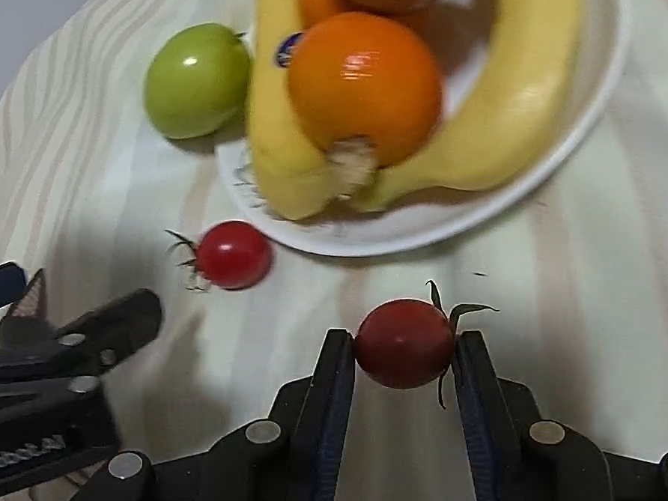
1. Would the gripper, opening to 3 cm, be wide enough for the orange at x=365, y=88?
No
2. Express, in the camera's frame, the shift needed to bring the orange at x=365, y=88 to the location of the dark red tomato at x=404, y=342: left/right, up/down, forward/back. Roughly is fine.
Right by 1 cm, down by 7 cm and back by 2 cm
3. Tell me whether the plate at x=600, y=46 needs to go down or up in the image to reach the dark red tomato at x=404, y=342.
Down
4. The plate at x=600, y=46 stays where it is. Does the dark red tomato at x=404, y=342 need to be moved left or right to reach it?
Right
